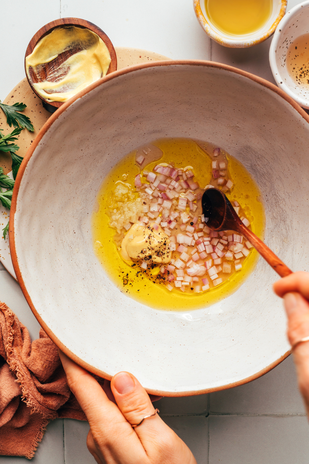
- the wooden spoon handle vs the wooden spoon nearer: wooden spoon handle
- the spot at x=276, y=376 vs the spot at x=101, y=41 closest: spot at x=101, y=41
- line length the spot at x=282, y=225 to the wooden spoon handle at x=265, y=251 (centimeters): 8.9
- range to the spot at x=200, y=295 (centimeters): 38.7
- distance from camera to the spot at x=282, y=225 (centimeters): 35.5
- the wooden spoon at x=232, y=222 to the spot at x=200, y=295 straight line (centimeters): 8.7
